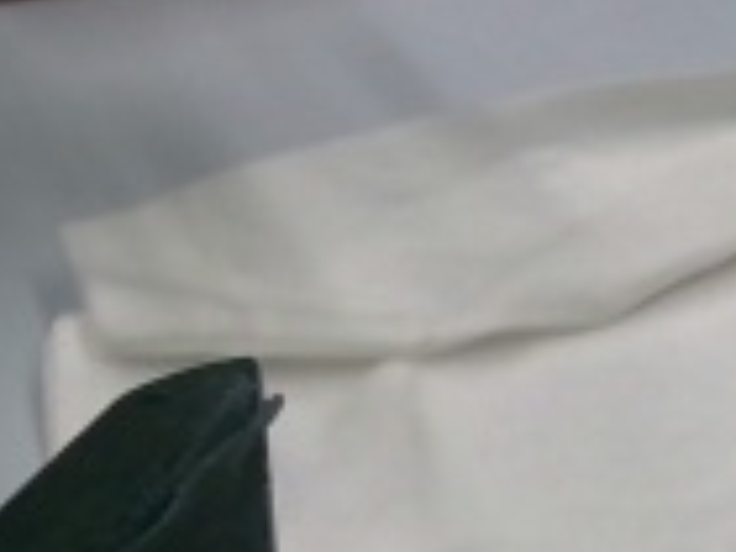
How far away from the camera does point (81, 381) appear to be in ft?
1.04

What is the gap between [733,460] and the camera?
0.899ft

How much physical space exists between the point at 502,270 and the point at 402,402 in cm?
5.7

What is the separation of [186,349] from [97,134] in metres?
0.12

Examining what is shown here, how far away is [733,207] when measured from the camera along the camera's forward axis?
34.4 cm

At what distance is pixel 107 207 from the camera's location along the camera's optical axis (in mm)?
385

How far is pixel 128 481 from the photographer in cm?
7.9

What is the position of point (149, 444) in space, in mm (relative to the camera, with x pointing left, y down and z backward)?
(15, 12, -85)

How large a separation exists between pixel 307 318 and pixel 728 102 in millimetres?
175

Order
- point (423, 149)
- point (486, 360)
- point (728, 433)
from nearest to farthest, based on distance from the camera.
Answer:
point (728, 433) → point (486, 360) → point (423, 149)

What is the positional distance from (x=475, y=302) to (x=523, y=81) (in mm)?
125

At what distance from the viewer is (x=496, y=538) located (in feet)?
0.87

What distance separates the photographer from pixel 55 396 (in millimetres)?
311

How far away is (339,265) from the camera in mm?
346

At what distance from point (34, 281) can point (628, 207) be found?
17.9 centimetres

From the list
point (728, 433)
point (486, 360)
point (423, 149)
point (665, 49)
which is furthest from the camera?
point (665, 49)

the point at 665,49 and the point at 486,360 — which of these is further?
the point at 665,49

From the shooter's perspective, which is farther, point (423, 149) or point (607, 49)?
point (607, 49)

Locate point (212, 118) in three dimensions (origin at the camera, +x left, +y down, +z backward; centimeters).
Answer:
(5.1, -5.4, -41.9)

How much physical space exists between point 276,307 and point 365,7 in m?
0.18

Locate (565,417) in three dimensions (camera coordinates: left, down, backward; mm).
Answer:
(-52, 37, -291)

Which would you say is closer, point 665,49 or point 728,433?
point 728,433

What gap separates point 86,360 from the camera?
1.059 feet
